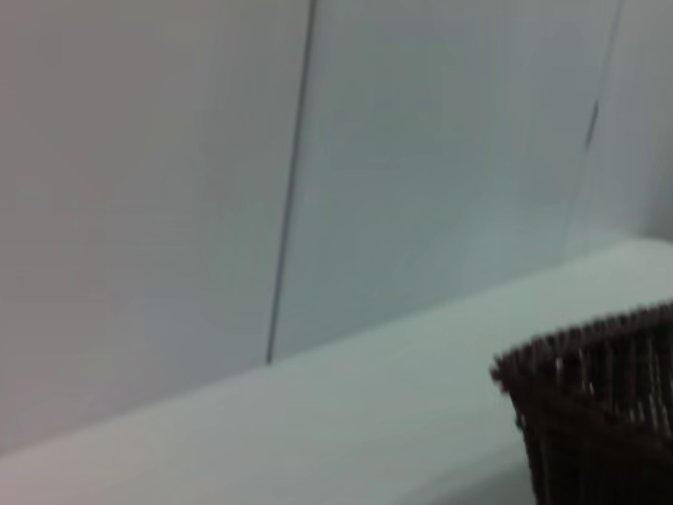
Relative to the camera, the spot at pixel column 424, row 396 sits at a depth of 21.9 in.
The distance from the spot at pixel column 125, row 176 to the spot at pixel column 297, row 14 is 5.3 in.
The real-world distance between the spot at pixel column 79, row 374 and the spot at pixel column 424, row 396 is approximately 8.7 in.
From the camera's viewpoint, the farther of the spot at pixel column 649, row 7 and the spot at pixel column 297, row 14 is the spot at pixel column 649, row 7.
